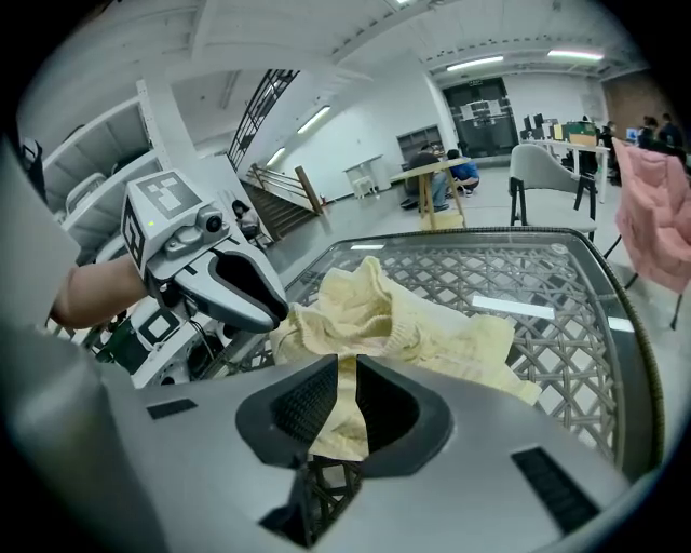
farther from viewpoint point (482, 164) vs point (468, 306)	Point (482, 164).
distance camera to point (393, 216)	2.5 m.
closer to viewer point (398, 197) vs point (450, 211)	Point (450, 211).
